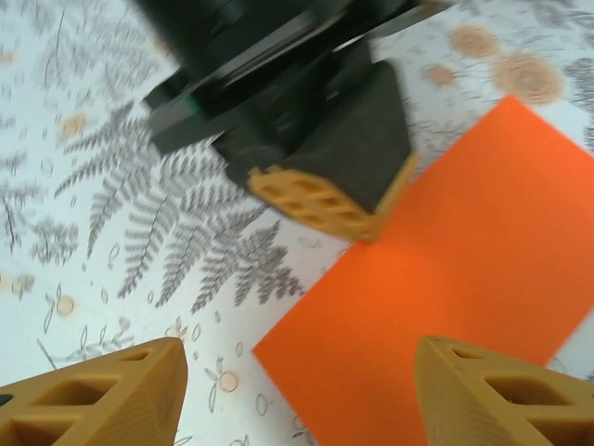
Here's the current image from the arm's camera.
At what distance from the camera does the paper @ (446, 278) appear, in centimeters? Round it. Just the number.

17

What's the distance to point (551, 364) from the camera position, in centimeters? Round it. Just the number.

16

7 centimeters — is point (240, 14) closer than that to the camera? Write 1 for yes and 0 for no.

0

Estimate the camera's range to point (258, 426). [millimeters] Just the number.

157

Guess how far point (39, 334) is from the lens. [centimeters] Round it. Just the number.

17

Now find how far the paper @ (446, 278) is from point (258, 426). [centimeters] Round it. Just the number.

11

